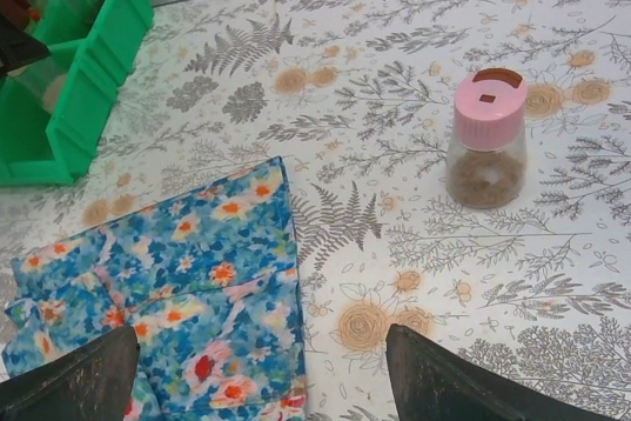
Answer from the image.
For the pink-lidded bottle, the width is 51 mm.
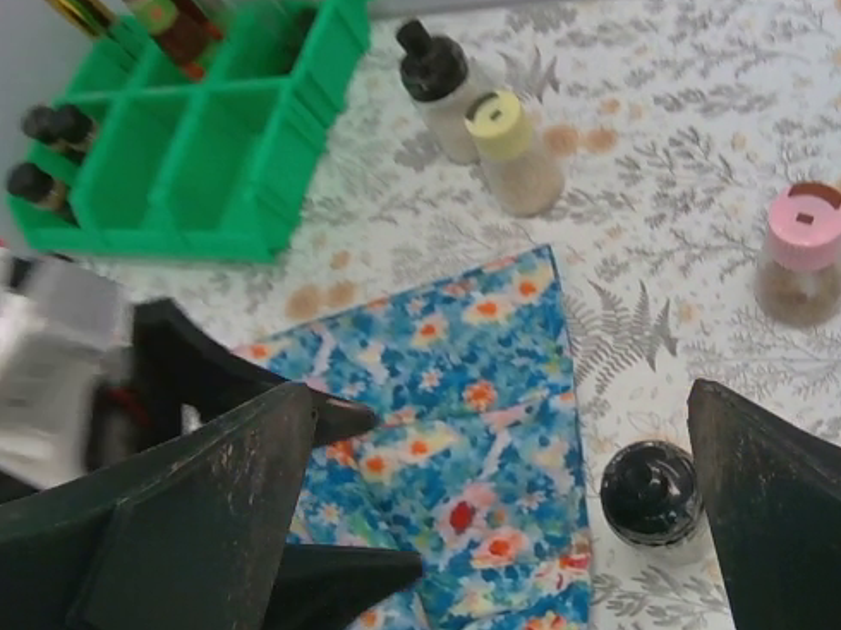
For the cream-lidded shaker located at 526,179, the width is 56 mm.
